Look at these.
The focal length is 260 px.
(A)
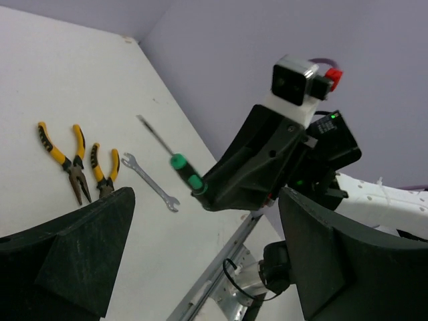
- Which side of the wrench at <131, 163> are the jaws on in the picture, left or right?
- Right
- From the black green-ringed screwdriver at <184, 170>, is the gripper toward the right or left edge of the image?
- Right
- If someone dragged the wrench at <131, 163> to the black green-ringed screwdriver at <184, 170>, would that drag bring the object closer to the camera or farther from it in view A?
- Closer
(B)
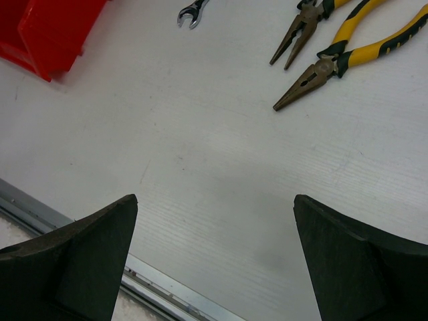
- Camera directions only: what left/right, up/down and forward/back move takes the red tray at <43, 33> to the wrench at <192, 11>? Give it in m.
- Right: 0.177 metres; up: 0.029 metres; forward: 0.006 metres
